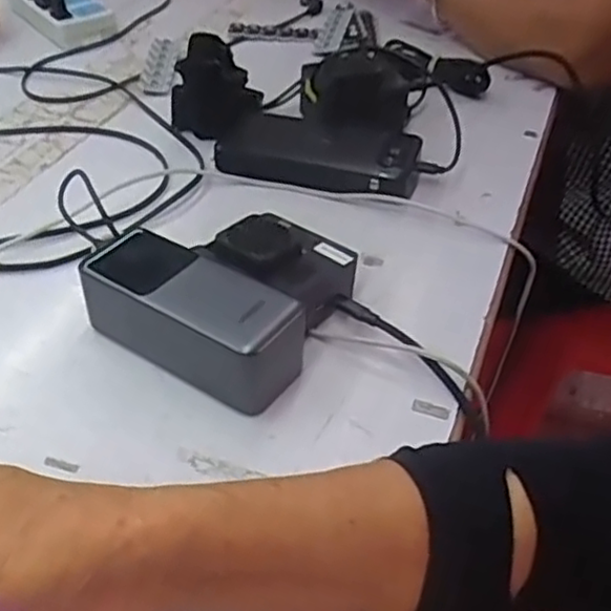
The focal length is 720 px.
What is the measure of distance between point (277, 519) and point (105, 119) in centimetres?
50.3

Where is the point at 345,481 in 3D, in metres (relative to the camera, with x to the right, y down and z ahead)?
(0.016, 0.070, 0.285)

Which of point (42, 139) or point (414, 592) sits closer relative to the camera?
point (414, 592)

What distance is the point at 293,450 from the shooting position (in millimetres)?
372

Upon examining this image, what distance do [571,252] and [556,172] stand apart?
92 millimetres

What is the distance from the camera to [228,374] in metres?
0.385

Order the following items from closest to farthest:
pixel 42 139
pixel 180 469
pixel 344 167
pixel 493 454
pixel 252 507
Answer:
pixel 252 507 < pixel 493 454 < pixel 180 469 < pixel 344 167 < pixel 42 139

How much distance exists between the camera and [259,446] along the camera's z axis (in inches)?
14.63

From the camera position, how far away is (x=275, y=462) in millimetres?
366

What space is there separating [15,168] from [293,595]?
1.498ft

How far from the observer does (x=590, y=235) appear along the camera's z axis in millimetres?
831

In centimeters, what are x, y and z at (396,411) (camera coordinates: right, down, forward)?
(4.9, 5.9, 39.9)

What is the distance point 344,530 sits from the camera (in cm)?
26.6

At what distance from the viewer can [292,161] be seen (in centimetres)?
56.6

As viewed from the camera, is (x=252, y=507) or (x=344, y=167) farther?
(x=344, y=167)

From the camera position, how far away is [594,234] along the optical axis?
829 millimetres

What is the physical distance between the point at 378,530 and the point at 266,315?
0.466 feet

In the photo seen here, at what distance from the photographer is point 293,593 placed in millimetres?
264

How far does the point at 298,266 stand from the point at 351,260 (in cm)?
3.7

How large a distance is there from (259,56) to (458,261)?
40.1cm

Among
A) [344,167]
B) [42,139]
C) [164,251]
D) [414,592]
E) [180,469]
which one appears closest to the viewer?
[414,592]

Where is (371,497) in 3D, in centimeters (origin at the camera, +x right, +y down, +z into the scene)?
(2.5, 7.5, 27.8)

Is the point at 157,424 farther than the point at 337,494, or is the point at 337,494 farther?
the point at 157,424
